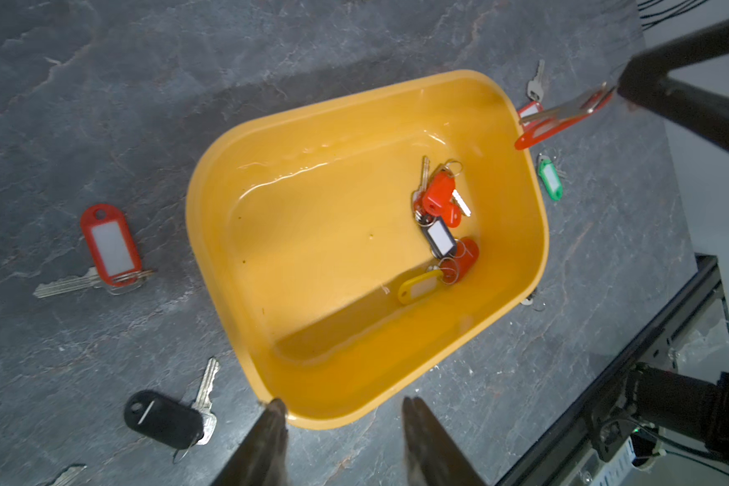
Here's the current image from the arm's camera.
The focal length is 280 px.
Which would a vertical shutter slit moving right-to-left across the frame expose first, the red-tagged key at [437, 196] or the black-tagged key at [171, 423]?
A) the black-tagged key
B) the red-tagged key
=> B
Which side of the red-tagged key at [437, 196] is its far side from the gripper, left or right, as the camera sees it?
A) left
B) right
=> B
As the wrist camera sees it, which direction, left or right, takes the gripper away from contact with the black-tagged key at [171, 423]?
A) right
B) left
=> A
